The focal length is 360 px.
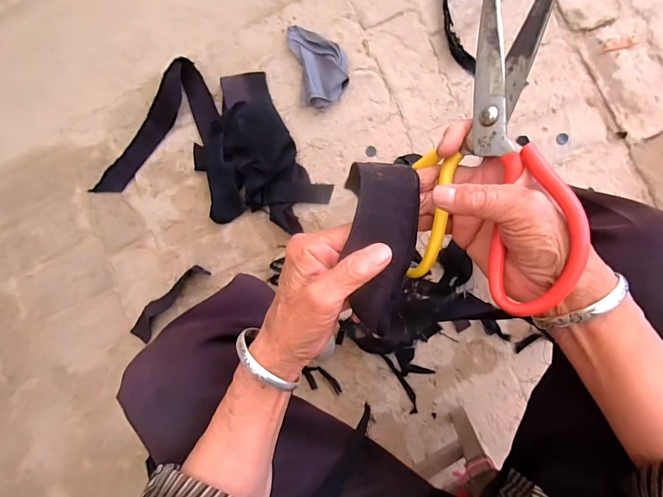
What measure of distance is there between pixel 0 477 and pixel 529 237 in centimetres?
127.7

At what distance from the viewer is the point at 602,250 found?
282 millimetres

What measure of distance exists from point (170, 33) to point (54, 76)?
0.991ft

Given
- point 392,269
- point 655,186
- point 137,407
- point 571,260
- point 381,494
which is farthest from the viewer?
point 655,186

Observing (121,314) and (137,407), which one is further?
(121,314)

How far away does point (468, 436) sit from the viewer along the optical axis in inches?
22.09

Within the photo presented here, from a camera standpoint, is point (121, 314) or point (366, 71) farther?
point (121, 314)

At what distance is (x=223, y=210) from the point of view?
31.94 inches

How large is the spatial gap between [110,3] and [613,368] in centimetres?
120.2

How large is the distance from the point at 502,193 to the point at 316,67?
2.211 ft

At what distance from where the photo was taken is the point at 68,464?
2.837 feet

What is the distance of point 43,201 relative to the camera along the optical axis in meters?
0.944

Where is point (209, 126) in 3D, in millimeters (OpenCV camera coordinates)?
(-260, -264, 840)

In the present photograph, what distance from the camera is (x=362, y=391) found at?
73.3 centimetres

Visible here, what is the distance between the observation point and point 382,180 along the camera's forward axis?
24.8 cm

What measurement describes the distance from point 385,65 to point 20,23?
0.898 metres

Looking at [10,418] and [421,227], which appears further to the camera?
[10,418]

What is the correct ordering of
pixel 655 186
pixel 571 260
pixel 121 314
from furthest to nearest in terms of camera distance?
pixel 121 314 → pixel 655 186 → pixel 571 260

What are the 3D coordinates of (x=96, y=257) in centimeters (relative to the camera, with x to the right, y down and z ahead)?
(-53.9, 2.6, 89.0)

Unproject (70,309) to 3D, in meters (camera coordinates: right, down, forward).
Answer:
(-0.594, 0.145, 0.881)

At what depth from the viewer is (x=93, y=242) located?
2.931 feet

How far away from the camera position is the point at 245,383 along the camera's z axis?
0.266 metres

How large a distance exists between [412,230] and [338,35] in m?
0.706
